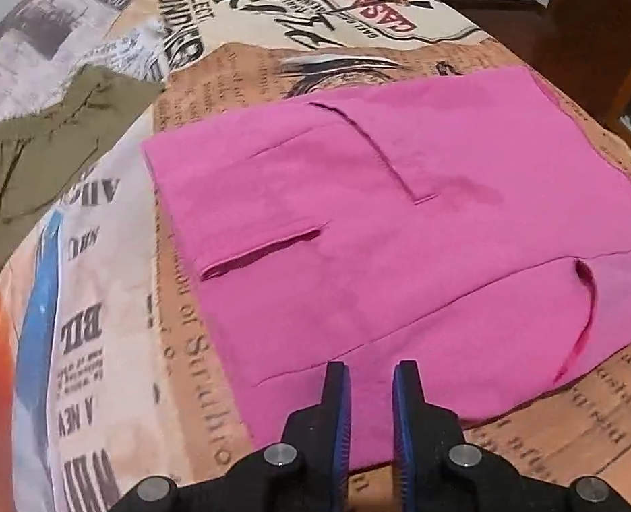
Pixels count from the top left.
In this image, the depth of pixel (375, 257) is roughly 0.161 metres.
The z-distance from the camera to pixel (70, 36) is 0.446 metres.
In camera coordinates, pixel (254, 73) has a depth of 0.295 metres.
